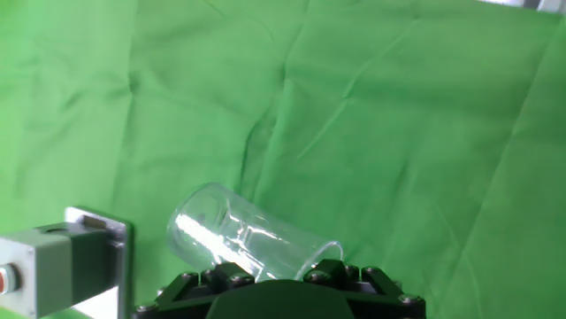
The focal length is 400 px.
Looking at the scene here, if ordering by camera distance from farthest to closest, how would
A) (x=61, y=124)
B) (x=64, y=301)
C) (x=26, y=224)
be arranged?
(x=26, y=224), (x=61, y=124), (x=64, y=301)

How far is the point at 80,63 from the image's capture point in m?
0.469

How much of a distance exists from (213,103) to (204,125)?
0.024 m

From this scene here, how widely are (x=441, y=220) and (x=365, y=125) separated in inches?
3.57

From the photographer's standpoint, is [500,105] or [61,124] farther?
[61,124]

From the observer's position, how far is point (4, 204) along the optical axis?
0.571m

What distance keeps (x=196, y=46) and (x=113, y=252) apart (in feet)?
0.810

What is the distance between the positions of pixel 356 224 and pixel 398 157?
0.213ft

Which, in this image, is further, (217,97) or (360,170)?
(217,97)

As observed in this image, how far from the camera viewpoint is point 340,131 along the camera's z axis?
0.328 meters

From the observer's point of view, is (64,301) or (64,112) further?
(64,112)

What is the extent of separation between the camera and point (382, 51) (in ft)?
1.009

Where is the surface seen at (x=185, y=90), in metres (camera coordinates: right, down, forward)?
(-0.101, -0.065, 0.400)

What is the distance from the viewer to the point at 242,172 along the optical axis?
1.234 feet

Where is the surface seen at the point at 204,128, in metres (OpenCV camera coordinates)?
(-0.080, -0.027, 0.393)

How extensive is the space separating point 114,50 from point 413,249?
1.199 ft

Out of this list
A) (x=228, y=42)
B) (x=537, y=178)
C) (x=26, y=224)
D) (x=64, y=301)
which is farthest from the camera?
(x=26, y=224)

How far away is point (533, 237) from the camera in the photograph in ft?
0.875

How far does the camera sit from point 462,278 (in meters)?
0.289

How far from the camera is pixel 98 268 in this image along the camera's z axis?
44.3 centimetres

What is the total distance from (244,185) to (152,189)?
0.120 m

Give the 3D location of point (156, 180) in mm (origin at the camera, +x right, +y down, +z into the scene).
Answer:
(-139, 26, 430)

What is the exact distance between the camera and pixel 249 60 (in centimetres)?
36.3
